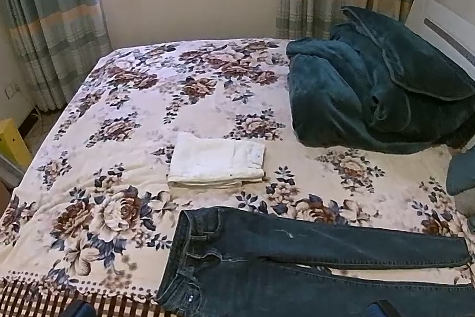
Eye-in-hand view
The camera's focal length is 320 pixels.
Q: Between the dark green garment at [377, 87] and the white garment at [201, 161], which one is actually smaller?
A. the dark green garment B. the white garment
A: B.
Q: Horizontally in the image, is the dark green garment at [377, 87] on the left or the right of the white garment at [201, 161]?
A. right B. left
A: A.
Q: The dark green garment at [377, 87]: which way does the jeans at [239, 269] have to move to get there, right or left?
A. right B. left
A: A.
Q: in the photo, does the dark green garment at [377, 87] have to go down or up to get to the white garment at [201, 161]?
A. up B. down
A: B.
